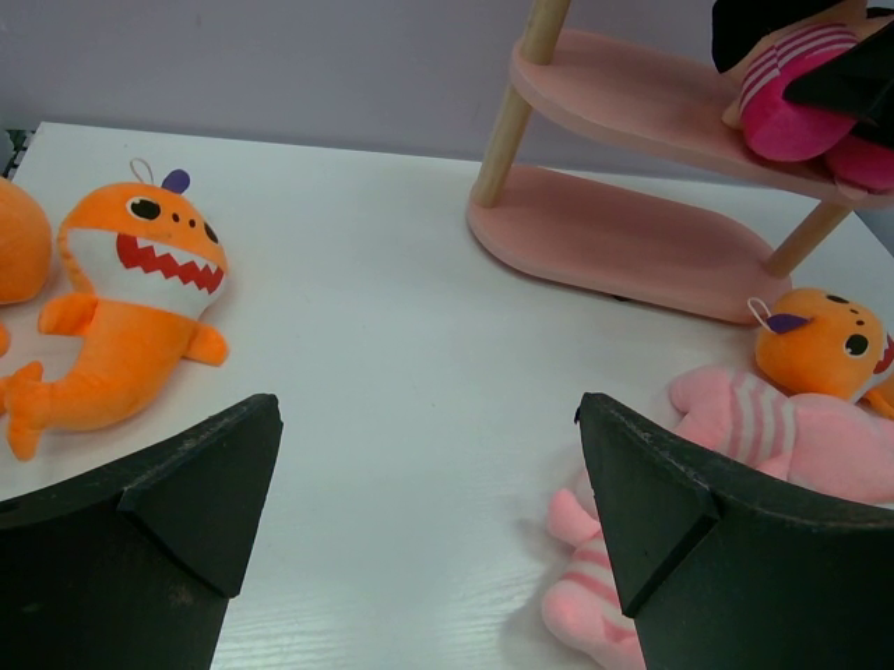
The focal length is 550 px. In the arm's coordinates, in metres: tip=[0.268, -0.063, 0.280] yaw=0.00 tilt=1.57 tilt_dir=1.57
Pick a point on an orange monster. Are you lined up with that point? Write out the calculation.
Orange monster: at (144, 261)
Where the gripper would land, going straight down: (360, 626)
Offset right in the image ≈ -0.188 m
Offset up in the image ≈ 0.220 m
Image right, in the arm's axes = (cos(yaw), sin(yaw)) = (cos(0.00), sin(0.00)) = (1.000, 0.000)
Image up, in the arm's axes = (-sin(yaw), cos(yaw)) = (0.000, 1.000)
Move = offset right × image right + offset up × image up = -0.188 × (1.000, 0.000) + 0.220 × (0.000, 1.000) = (-0.188, 0.220) m
Goal = tip + move = (0.268, -0.063) + (-0.188, 0.220) = (0.080, 0.157) m
Distance to move = √((-0.188)² + 0.220²) = 0.289 m
Lined up (within 0.02 m)? 0.289 ≥ 0.02, so no
